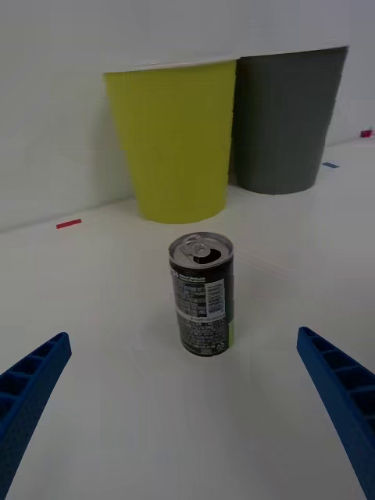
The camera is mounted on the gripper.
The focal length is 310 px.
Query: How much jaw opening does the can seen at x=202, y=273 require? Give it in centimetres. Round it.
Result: 5 centimetres
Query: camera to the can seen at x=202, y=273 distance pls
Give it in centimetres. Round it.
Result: 23 centimetres
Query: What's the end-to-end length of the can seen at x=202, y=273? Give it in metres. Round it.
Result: 0.11 metres
